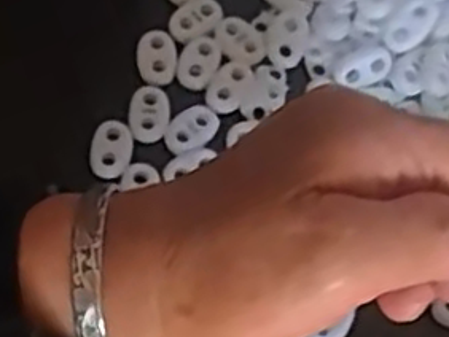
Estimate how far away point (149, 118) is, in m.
0.355
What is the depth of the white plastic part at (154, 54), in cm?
36.3
